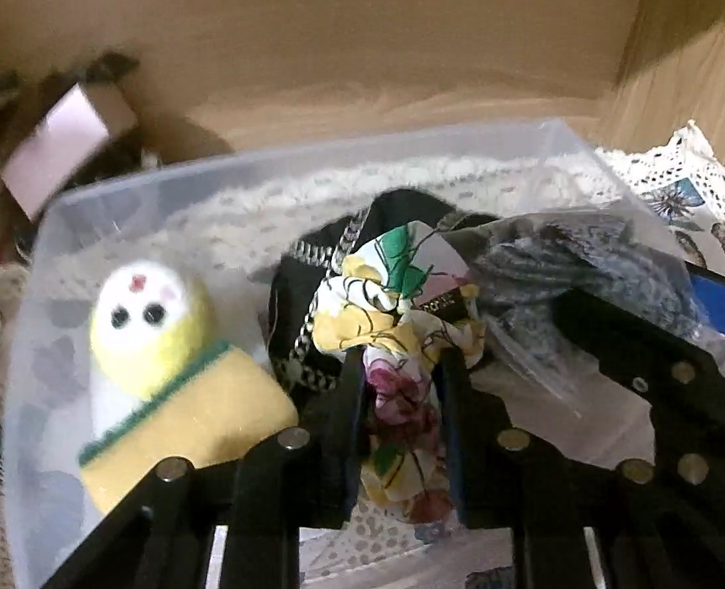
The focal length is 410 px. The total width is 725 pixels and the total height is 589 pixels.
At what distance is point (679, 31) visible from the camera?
8.54 inches

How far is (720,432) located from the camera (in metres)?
0.058

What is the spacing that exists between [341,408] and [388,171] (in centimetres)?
12.7

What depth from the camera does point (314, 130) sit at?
0.286 m

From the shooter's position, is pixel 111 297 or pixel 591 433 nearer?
pixel 111 297

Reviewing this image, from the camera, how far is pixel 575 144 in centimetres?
17.6

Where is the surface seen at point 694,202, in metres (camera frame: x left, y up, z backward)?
(-0.279, 0.072, -0.253)

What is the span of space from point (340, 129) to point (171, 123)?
12.7 centimetres

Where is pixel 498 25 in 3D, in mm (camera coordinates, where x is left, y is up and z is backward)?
(-102, 208, -253)

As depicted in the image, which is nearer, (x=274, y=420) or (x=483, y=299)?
(x=274, y=420)

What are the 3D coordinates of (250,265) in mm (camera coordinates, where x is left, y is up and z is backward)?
(58, 14, -204)

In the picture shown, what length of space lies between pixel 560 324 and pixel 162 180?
15.6 centimetres

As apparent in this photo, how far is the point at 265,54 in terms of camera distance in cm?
23.0

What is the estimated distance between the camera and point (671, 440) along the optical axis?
2.59 inches

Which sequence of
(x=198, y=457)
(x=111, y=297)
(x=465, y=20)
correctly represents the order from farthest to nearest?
(x=465, y=20) → (x=111, y=297) → (x=198, y=457)

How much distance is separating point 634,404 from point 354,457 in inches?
6.11

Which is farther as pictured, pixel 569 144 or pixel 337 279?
pixel 569 144

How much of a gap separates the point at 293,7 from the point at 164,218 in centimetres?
15.9

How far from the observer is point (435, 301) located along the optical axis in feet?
0.372

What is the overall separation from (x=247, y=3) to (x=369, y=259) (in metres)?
0.201

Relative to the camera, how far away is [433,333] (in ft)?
0.367

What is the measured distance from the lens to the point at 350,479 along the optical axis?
0.077m

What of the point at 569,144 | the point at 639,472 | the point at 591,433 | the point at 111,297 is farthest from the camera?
the point at 569,144
